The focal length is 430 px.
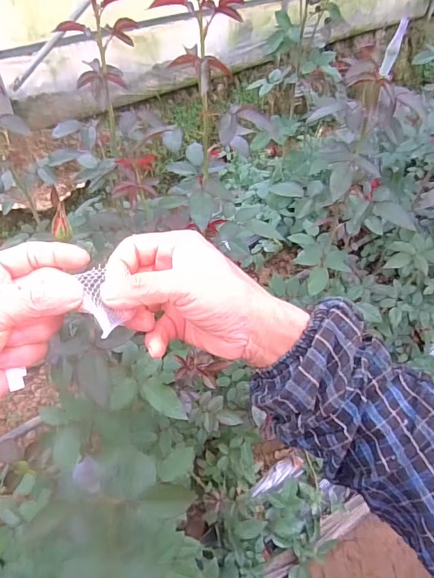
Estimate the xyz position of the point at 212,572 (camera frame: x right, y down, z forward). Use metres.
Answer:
(-0.008, 0.570, 0.871)

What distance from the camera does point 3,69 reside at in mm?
1570

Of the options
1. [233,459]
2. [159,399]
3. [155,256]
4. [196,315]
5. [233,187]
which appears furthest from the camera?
[233,187]

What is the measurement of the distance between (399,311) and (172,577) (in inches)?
26.01

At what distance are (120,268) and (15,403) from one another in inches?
36.10

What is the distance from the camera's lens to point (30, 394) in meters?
1.058

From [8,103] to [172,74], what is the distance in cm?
70.4

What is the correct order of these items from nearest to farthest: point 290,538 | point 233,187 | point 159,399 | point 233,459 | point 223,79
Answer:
point 159,399 < point 233,459 < point 290,538 < point 233,187 < point 223,79

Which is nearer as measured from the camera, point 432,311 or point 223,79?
point 432,311

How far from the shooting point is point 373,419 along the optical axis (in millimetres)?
270

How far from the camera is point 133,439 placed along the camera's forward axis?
0.689 meters

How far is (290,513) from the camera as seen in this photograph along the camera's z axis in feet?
3.161

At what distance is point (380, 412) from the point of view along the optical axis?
0.889ft

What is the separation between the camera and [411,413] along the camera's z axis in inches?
10.69

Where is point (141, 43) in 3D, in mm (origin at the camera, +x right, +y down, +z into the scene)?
(-314, -1026, 1808)

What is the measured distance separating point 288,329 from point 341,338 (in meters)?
0.032

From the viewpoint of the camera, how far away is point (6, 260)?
0.279m

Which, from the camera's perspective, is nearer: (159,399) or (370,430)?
(370,430)

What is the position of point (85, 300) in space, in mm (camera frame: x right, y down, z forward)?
(-80, 7, 263)

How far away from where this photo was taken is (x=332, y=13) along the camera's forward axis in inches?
36.21

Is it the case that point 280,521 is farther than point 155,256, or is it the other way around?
point 280,521

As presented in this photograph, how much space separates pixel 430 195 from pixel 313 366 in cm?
63.1

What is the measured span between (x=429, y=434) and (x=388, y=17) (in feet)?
9.147
